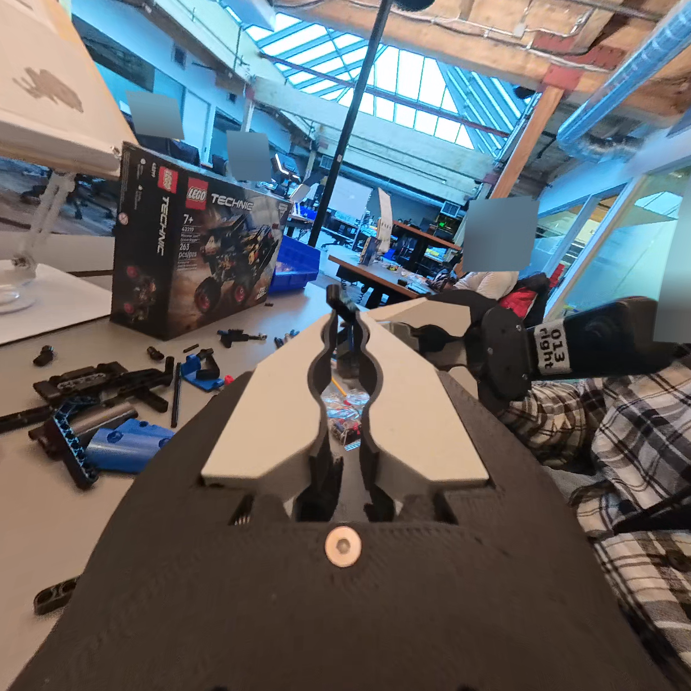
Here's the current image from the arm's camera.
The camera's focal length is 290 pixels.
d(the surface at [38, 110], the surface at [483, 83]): 229.2 inches
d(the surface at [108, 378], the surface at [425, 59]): 268.9 inches
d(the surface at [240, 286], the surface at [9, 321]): 9.8 inches
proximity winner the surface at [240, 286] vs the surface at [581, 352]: the surface at [581, 352]
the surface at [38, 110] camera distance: 10.3 inches
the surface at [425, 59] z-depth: 190.9 inches
